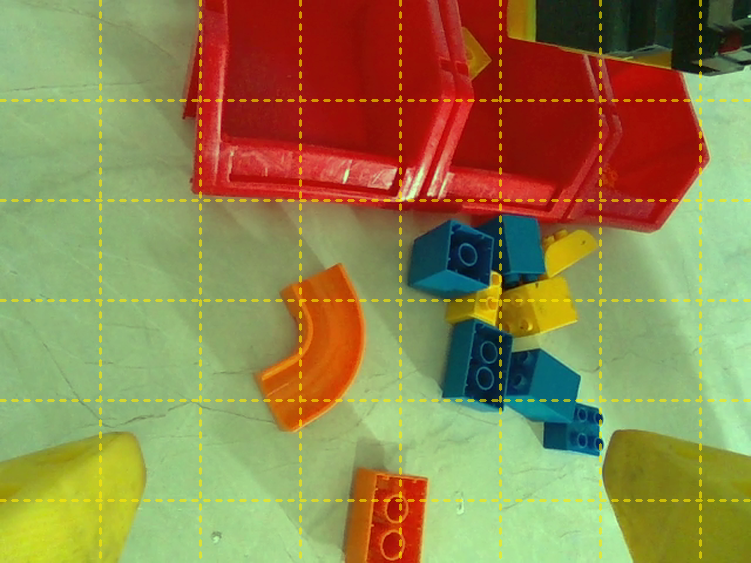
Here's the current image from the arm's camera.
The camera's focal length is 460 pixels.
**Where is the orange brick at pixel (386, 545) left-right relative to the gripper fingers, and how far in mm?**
8 mm to the right.

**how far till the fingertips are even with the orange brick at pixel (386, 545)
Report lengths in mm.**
75 mm.

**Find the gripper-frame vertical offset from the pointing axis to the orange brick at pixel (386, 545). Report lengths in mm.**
139 mm down.

